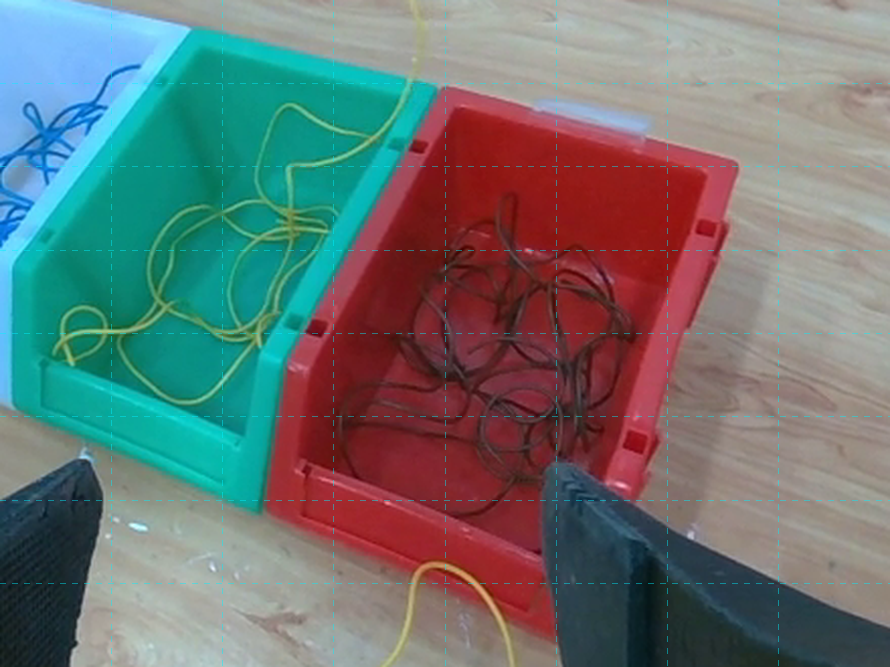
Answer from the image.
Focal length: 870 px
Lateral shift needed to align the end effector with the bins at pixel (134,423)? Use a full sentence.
Lining my fingers up with the bins at pixel (134,423) takes a sideways move of 3.2 in to the left.

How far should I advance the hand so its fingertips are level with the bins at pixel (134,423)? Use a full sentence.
In the pointing direction, the distance still to close between the jaws and the bins at pixel (134,423) is 4.9 in.

